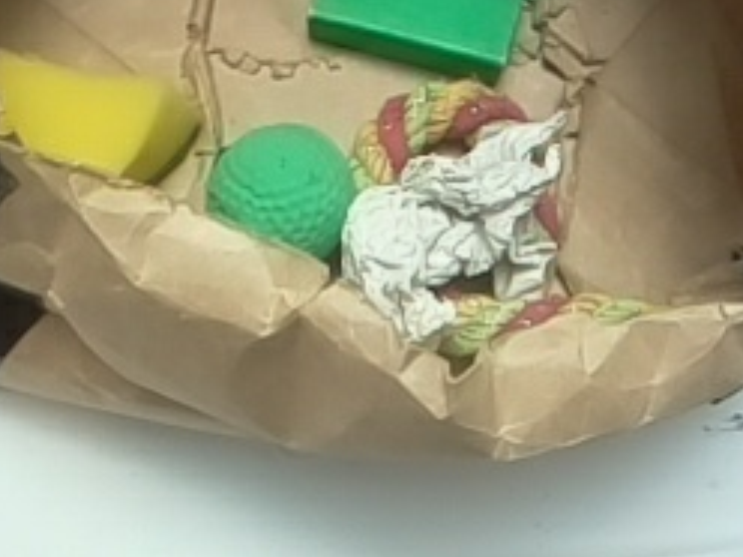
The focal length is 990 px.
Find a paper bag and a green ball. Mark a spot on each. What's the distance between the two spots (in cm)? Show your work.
Paper bag: pixel (109, 327), depth ≈ 20.8 cm
Green ball: pixel (283, 187), depth ≈ 26.7 cm
Difference across the image ≈ 5.7 cm
Depth difference = 26.7 - 20.8 = 5.9 cm
Distance = √(difference across the image² + depth difference²) = √(5.7² + 5.9²) = 8.2 cm
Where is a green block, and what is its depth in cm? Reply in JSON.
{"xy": [417, 1], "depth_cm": 29.2}
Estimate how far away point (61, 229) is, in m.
0.20
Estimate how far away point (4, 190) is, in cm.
19.9
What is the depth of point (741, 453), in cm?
29.4
